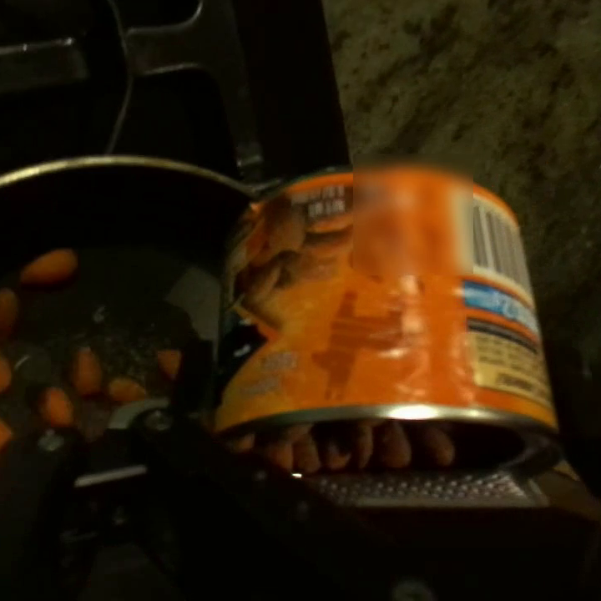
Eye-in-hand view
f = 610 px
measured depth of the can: 5 in
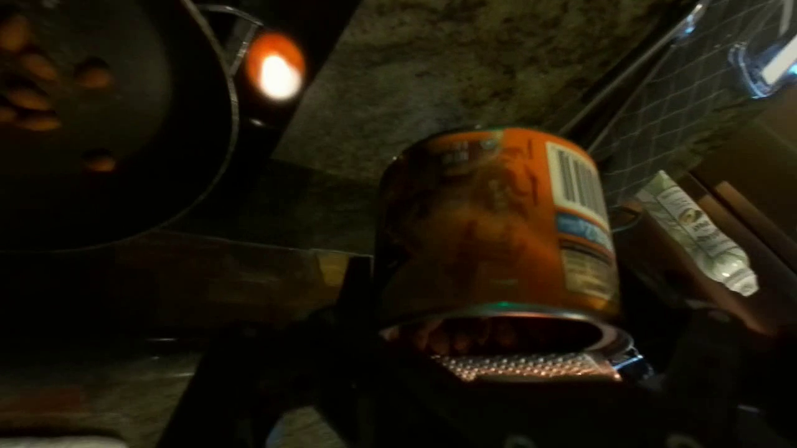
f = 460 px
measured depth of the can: 5 in
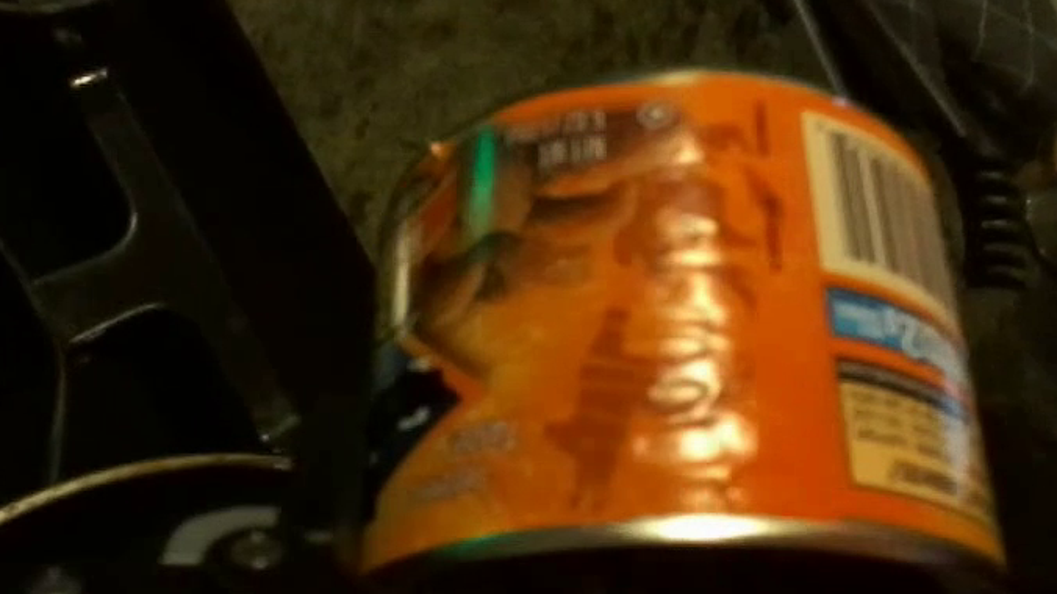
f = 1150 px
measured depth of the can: 5 in
